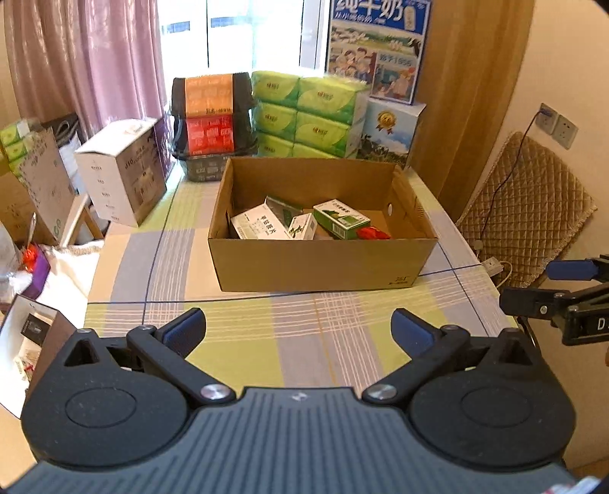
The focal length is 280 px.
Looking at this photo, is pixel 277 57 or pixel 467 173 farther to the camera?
pixel 277 57

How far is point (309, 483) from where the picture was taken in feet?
0.12

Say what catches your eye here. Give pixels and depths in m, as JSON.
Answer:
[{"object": "white medicine box", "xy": [257, 225], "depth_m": 0.471}, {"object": "cardboard box", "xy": [324, 262], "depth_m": 0.408}, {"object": "little white box", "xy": [302, 227], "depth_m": 0.493}, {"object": "desk", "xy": [304, 342], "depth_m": 0.409}]

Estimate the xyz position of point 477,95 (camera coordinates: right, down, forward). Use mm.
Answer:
(593, -489, 715)

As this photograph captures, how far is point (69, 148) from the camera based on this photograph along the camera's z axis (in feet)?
3.31

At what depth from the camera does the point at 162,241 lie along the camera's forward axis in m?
0.52

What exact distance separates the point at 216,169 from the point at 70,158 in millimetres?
1074

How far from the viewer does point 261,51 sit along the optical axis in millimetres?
1423

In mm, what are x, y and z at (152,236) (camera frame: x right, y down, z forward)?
(-301, -10, 528)

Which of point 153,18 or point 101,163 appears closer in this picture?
point 101,163

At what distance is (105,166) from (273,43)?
144.5 cm

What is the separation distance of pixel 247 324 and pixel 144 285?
0.666 ft

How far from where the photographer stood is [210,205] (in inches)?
23.83

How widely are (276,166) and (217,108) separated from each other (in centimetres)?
18.3

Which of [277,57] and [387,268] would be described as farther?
[277,57]

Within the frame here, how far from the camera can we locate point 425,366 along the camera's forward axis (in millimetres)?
69

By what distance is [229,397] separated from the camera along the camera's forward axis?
5.9 centimetres

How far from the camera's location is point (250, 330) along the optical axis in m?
0.42
